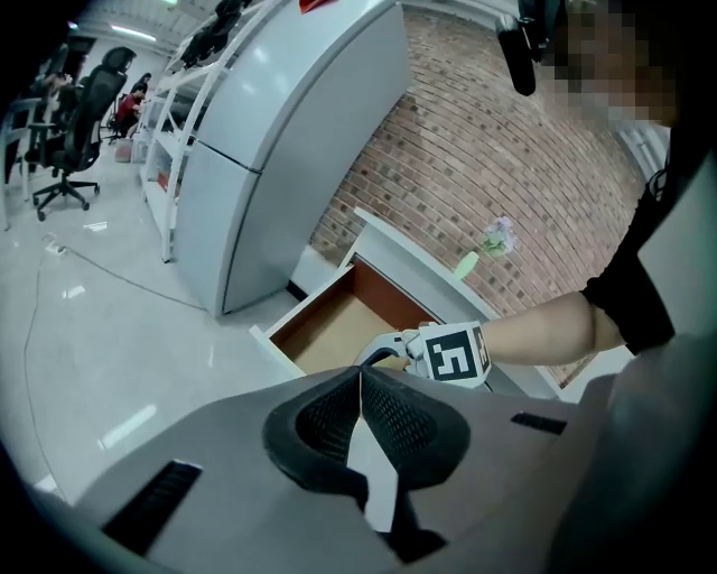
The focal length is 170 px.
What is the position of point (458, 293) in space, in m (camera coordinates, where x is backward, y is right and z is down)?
(-0.347, 0.224, 0.016)

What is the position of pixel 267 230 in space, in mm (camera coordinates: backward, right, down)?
(-647, -389, -236)

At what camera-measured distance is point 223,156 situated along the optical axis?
39.5cm

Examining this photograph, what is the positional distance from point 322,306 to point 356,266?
0.144 meters

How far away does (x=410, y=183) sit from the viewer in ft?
2.678

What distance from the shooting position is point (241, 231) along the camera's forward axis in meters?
0.528

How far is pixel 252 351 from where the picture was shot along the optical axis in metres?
0.710

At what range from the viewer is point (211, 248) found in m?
0.526

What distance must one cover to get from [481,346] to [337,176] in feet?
3.080

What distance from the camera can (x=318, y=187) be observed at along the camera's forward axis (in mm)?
742

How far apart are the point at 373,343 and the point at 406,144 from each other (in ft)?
3.387

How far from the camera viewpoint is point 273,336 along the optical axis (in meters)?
0.291

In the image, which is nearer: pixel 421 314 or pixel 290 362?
pixel 290 362

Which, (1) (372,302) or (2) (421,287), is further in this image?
(1) (372,302)

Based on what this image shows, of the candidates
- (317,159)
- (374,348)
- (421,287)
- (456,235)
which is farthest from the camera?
(456,235)

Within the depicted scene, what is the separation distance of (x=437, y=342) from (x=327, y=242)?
3.220ft

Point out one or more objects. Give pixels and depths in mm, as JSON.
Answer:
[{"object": "drawer", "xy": [318, 331], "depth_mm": 419}, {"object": "grey cabinet", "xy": [269, 145], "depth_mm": 380}]

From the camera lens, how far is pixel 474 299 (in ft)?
1.011
